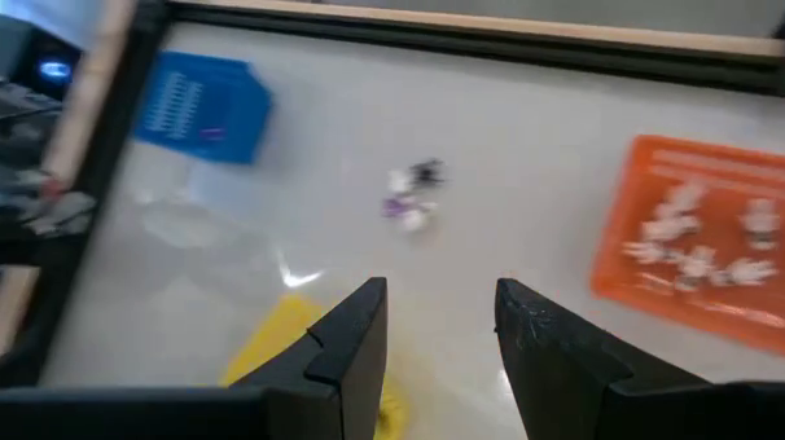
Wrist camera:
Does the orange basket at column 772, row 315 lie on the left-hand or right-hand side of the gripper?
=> Right
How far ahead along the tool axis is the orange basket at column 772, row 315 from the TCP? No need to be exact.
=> Approximately 0.14 meters
